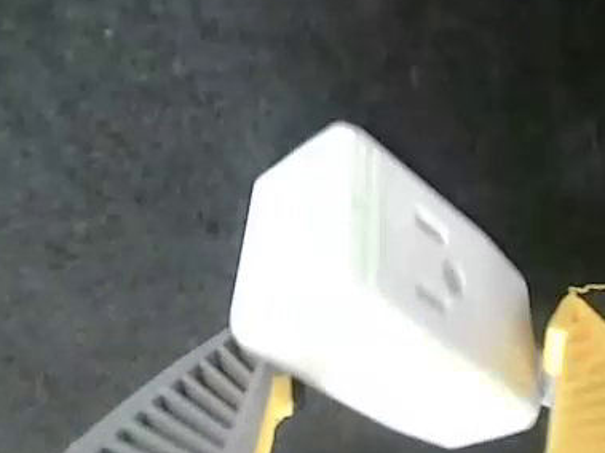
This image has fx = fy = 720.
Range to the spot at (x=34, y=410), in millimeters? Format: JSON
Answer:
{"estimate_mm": 170}
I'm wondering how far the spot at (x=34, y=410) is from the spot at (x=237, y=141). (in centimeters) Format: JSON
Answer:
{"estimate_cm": 9.7}
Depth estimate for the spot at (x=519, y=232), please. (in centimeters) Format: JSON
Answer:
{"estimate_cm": 11.9}
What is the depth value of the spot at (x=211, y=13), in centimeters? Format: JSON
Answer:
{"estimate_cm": 9.4}
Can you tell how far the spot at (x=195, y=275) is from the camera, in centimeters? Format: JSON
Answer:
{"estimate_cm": 13.2}
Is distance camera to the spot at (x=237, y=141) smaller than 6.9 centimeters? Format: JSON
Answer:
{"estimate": false}
